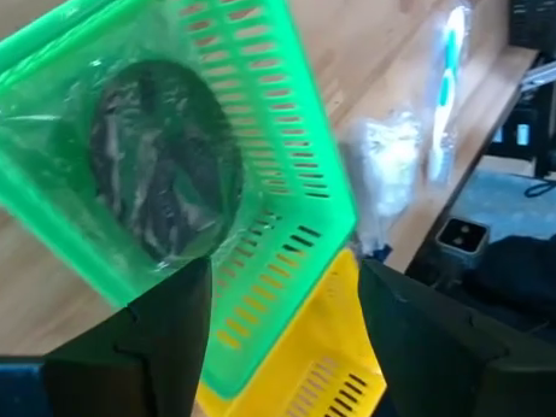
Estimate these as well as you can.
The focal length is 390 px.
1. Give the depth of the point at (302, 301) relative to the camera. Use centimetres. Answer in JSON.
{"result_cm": 18.4}
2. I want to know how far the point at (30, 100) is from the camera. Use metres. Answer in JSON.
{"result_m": 0.122}
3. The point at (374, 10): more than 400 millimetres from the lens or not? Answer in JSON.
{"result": false}
